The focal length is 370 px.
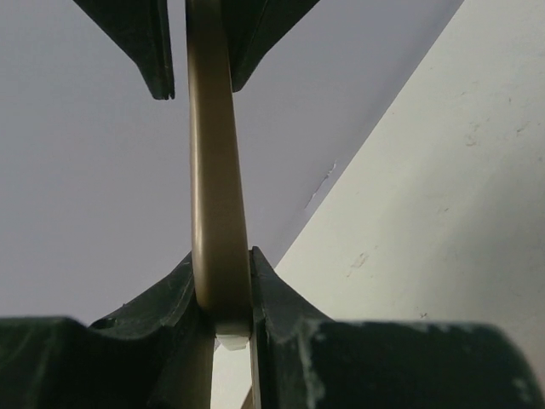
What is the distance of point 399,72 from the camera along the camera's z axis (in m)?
0.647

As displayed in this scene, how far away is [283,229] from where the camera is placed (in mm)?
690

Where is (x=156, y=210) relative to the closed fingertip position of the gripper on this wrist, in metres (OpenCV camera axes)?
(-0.188, -0.007, 0.486)

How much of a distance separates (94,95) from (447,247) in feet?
1.755

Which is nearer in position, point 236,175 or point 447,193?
point 236,175

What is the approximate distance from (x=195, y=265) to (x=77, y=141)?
0.585 m

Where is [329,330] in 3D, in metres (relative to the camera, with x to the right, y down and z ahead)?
(0.005, 0.011, 0.033)

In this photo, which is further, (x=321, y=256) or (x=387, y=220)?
(x=321, y=256)

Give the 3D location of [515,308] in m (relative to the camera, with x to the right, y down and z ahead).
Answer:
(0.164, 0.071, 0.260)

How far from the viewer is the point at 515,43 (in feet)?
1.367

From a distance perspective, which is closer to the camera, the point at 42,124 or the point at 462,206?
the point at 462,206

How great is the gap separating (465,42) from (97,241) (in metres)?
0.643

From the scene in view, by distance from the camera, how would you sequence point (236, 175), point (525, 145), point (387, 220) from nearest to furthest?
point (236, 175)
point (525, 145)
point (387, 220)

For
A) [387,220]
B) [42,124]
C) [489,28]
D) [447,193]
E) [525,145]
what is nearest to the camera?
[525,145]

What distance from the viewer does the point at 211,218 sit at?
9.0 cm

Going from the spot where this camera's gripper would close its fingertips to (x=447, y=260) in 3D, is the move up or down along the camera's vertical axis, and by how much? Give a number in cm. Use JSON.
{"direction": "down", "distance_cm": 3.0}

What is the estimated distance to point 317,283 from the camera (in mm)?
502

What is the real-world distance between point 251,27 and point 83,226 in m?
0.610

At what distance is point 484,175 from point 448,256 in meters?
0.084

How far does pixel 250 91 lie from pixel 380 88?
22.4 cm

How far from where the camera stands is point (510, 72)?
398 millimetres

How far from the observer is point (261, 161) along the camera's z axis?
2.122ft

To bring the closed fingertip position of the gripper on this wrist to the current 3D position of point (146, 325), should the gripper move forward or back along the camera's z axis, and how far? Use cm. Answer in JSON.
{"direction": "back", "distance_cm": 8.1}

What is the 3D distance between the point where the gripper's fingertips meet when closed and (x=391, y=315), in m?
0.257

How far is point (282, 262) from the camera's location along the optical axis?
0.640 metres

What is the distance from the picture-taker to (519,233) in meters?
0.289

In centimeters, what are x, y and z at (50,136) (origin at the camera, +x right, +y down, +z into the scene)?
(-35.9, -11.0, 56.6)
